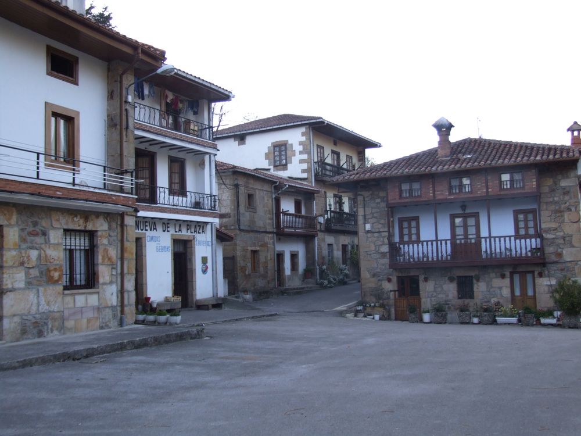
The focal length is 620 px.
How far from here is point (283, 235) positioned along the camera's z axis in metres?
30.6

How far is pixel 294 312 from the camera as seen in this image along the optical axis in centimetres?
2314

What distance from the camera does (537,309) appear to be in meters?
21.8

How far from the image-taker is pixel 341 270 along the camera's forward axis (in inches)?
1378

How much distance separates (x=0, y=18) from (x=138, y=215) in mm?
7888

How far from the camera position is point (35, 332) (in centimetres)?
1245

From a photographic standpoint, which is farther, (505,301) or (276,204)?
(276,204)

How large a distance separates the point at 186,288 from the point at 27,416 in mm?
15516

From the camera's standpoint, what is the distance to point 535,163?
21.7m

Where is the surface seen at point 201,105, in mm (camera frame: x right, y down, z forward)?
(-3317, -4209, 23188)

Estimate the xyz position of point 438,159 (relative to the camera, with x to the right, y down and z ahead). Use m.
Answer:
(5.89, -2.32, 24.56)

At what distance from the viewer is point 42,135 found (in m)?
13.7

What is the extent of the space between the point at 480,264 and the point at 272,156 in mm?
16078

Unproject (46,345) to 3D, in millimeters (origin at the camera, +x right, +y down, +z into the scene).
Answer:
(-4487, 2342, 11375)

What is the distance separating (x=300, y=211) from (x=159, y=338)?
68.3ft

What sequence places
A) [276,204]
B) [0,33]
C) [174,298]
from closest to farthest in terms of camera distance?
[0,33]
[174,298]
[276,204]

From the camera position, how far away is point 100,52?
14.8 m

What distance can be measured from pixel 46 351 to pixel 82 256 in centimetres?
382

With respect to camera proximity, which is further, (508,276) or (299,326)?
(508,276)

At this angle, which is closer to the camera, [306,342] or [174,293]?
[306,342]

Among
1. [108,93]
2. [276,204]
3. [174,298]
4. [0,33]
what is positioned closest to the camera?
[0,33]

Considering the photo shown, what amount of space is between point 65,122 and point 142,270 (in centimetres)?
674

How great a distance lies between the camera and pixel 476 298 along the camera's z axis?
2289 centimetres
